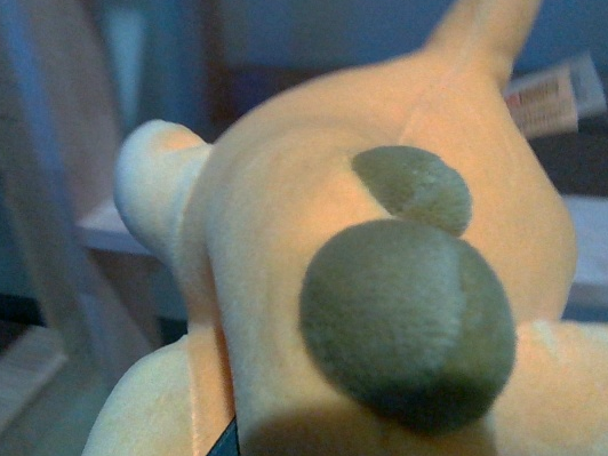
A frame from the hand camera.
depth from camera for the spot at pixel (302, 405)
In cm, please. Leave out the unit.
5.4
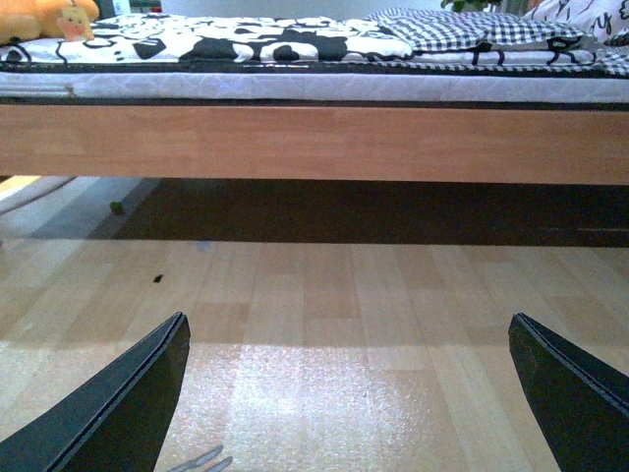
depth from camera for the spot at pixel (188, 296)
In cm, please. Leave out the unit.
98.0
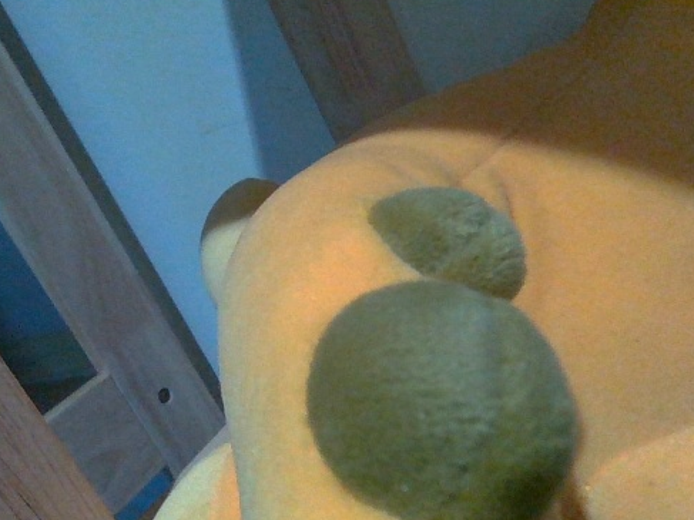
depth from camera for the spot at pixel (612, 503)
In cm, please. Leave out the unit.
9.1
